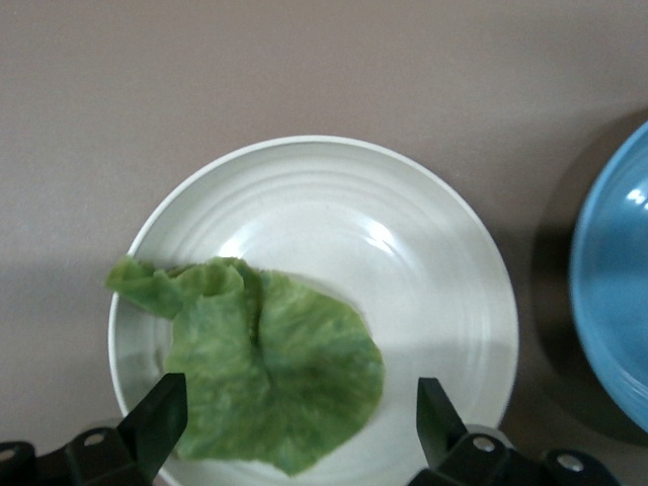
Q: what's the real distance the leaf at 268,365 to the spot at 35,114
A: 378 millimetres
B: 181 millimetres
C: 86 millimetres
A: B
Q: is the spot at 35,114 further away than 400 millimetres from cam
A: No
B: Yes
A: A
Q: What's the depth of the spot at 106,168 in this frame?
A: 418 millimetres
B: 209 millimetres
A: B
Q: What is the depth value of the beige plate at 405,253?
A: 455 millimetres
B: 997 millimetres
C: 2188 millimetres
D: 207 millimetres
A: D
Q: Please report the distance between the lens and the leaf at 268,365.
A: 302 millimetres
B: 198 millimetres
A: B
